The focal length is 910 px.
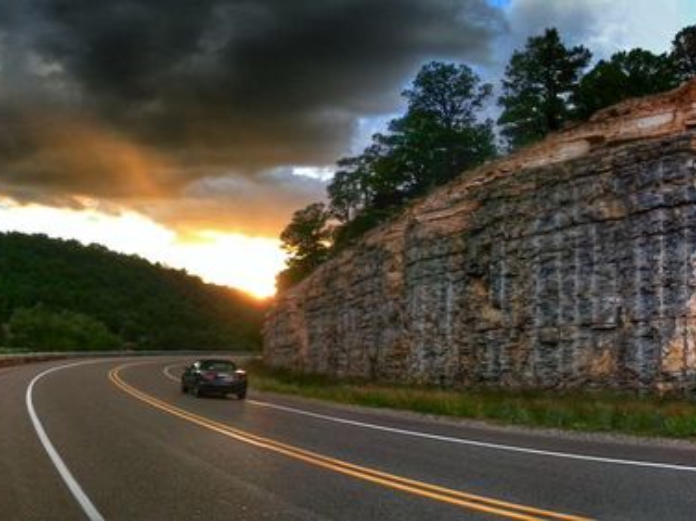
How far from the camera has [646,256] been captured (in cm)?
2734

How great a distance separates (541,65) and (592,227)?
82.8 ft

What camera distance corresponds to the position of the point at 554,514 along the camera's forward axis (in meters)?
8.53

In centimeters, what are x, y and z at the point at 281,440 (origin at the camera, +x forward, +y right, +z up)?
(1481, -110, -291)

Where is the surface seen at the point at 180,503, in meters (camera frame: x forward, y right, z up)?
(8.47, -1.57, -2.29)

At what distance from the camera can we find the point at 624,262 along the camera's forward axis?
1100 inches

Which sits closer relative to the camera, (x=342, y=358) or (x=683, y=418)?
(x=683, y=418)

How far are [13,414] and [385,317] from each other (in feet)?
77.9

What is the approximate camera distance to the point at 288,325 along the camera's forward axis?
57052 mm

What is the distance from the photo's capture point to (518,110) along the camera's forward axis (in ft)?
180

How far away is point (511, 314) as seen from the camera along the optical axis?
3169 cm

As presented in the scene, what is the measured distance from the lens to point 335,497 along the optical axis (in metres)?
9.10

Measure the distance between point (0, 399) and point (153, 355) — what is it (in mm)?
55685

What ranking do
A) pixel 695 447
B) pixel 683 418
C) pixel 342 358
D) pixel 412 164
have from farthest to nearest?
pixel 412 164
pixel 342 358
pixel 683 418
pixel 695 447

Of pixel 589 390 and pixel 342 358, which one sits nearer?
pixel 589 390

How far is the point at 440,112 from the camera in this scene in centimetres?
6699

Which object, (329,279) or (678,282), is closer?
(678,282)

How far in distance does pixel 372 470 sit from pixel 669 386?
639 inches

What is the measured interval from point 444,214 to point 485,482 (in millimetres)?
26605

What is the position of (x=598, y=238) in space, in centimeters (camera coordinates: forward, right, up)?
(2905, 731, 66)

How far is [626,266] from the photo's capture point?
27844mm

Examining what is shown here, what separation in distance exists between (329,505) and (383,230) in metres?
33.7

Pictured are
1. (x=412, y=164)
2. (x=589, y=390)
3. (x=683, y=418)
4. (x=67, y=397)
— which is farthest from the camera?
(x=412, y=164)
